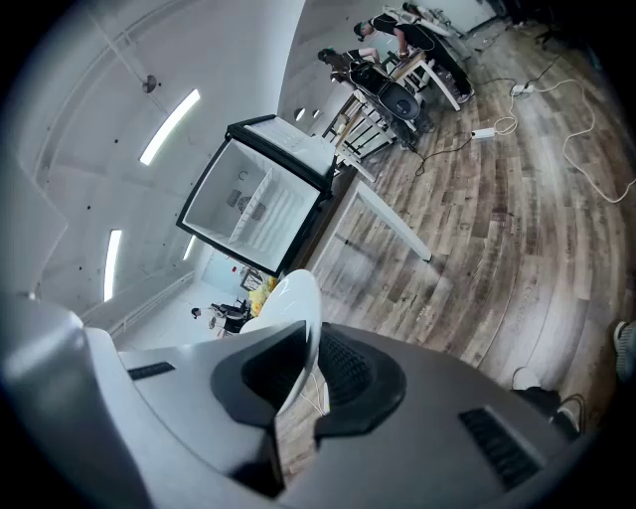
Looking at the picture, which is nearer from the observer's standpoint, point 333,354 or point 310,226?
point 333,354

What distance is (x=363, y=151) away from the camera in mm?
2918

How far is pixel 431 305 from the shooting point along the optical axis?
2.337 feet

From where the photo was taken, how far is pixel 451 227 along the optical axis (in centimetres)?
79.4

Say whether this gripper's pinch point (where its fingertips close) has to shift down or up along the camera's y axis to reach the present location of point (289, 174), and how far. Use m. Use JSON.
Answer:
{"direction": "up", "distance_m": 0.363}

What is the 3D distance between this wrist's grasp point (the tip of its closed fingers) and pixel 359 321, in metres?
1.173

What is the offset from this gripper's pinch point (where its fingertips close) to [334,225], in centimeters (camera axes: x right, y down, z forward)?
(7.3, -15.5, 46.5)

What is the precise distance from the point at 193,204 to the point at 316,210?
50.7cm

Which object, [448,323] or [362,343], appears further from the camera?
[448,323]

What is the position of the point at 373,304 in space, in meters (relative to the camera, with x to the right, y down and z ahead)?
(0.430, 0.410, 1.081)

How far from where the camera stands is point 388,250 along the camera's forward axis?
48.15 inches

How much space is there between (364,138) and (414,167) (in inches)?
82.42

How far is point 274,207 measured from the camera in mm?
752

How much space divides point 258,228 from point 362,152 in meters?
3.302

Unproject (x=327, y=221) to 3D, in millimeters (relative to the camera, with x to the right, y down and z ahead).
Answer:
(37, -113, 549)

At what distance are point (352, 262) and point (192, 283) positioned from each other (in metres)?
4.697

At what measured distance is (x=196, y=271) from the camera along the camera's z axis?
12.163 ft

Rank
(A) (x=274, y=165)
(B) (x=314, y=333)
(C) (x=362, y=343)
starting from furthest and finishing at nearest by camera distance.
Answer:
(A) (x=274, y=165) → (B) (x=314, y=333) → (C) (x=362, y=343)

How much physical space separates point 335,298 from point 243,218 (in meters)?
1.223

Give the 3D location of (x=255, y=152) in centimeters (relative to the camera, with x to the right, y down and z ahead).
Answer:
(-23.9, -38.5, 49.8)

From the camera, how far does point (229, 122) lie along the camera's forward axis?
2464 mm

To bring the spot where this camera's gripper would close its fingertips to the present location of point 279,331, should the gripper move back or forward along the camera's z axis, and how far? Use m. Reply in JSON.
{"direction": "back", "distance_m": 0.022}

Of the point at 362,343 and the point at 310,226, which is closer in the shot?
the point at 362,343

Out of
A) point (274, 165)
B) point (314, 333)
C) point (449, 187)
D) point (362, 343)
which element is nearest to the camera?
point (362, 343)

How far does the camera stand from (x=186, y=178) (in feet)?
8.718

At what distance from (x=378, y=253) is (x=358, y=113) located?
84.10 inches

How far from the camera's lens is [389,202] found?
151.4cm
